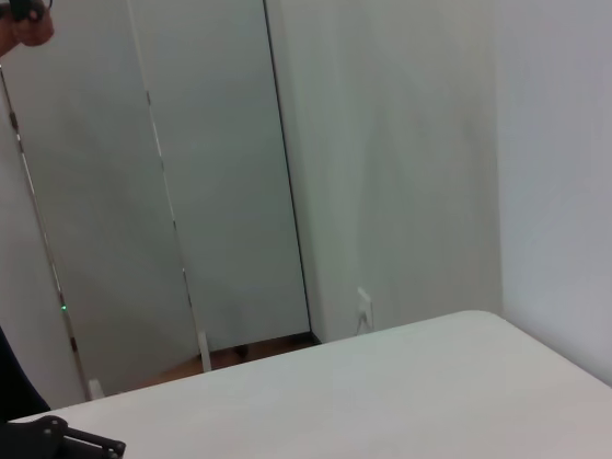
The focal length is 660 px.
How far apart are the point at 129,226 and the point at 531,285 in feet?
4.106

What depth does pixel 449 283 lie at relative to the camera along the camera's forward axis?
0.921 meters

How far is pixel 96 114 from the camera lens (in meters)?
1.664

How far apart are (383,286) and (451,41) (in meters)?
0.496

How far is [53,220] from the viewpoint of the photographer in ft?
5.439

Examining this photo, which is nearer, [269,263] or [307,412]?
[307,412]

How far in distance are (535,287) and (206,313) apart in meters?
1.295

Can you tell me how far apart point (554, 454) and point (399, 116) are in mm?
613

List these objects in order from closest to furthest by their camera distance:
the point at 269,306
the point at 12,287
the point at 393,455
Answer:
the point at 393,455
the point at 12,287
the point at 269,306

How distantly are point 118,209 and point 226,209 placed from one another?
11.11 inches

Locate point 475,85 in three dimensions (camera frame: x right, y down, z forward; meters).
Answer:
(0.196, -0.166, 0.772)

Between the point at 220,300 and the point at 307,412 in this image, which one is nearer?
the point at 307,412

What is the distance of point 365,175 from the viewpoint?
1.190m

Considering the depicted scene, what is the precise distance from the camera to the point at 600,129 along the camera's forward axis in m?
0.554

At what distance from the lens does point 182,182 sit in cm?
176.4

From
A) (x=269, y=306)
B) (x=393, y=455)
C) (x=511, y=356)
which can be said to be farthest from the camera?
(x=269, y=306)

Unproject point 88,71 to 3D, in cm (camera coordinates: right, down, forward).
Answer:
(-53.8, -39.0, 165.0)

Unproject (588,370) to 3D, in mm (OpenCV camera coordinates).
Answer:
(261, 131, 619)

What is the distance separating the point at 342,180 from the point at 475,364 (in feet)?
2.405

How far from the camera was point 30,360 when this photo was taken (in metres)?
1.589

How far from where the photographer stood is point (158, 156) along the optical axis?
1.731 metres

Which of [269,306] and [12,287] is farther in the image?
[269,306]

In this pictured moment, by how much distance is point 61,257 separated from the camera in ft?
5.521
